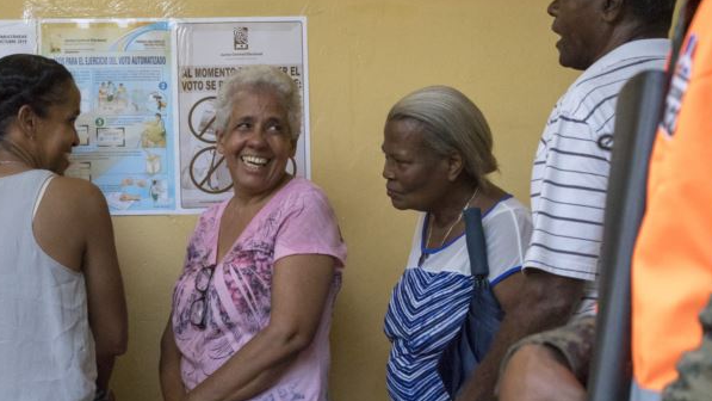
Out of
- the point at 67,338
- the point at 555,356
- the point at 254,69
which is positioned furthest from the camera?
the point at 254,69

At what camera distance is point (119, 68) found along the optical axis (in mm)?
3890

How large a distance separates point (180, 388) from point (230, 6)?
114 centimetres

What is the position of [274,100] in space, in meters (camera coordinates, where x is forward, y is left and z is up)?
(3.53, 0.21, 0.26)

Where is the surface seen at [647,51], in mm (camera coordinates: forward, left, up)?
(2441, -510, 261)

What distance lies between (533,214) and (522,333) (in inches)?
10.8

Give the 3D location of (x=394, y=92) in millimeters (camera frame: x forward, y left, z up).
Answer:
(4005, -110, 318)

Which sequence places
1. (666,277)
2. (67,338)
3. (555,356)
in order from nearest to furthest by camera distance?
(666,277) < (555,356) < (67,338)

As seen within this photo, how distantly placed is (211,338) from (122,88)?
867mm

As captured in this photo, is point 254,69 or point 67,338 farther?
point 254,69

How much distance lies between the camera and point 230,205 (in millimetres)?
3618

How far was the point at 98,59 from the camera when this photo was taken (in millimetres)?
3880

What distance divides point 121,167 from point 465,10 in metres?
1.12

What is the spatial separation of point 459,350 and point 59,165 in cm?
112

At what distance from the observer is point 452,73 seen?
4.04m

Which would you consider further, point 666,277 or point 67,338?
point 67,338

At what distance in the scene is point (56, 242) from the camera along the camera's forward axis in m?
3.06

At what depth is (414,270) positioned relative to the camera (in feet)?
10.6

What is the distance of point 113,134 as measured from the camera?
3883 mm

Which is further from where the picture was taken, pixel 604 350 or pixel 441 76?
pixel 441 76

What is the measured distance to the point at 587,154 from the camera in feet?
7.31

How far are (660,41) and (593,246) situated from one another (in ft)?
1.72

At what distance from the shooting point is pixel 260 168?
349cm
